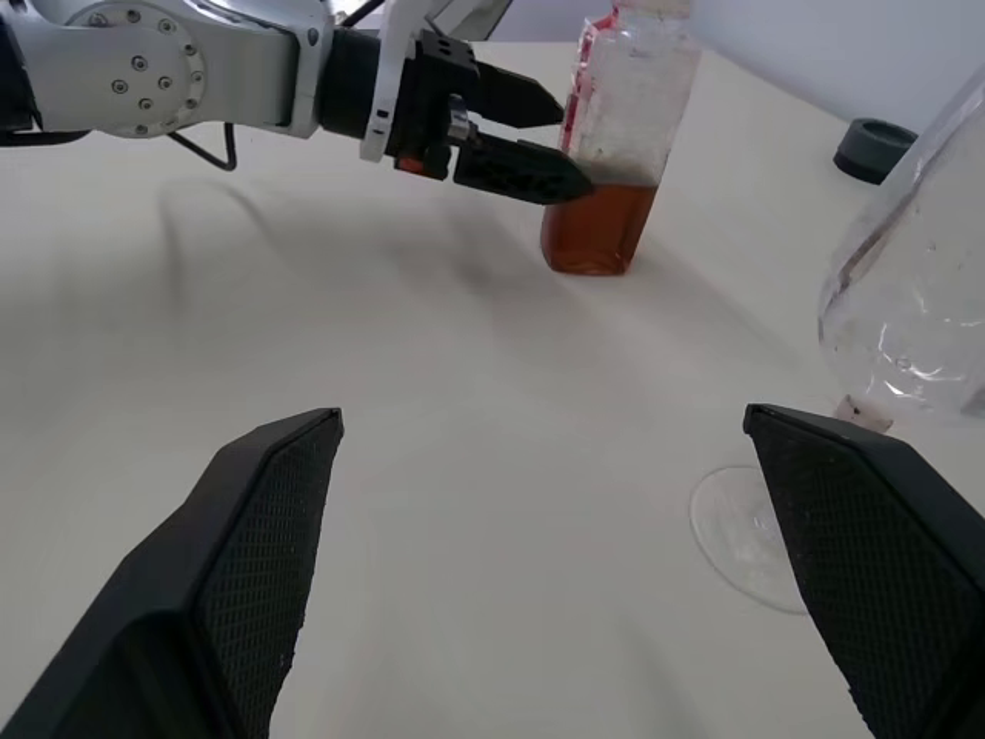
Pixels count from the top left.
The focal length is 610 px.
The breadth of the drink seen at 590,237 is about 0.057 m.
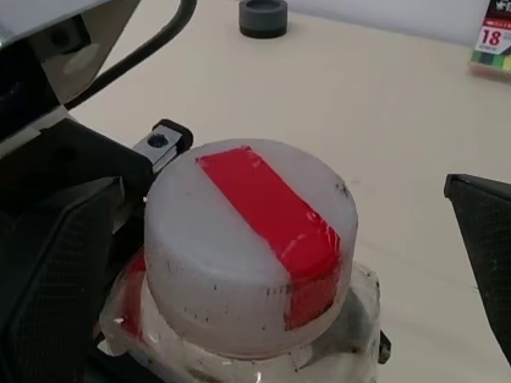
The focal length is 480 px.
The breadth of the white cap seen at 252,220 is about 0.038 m.
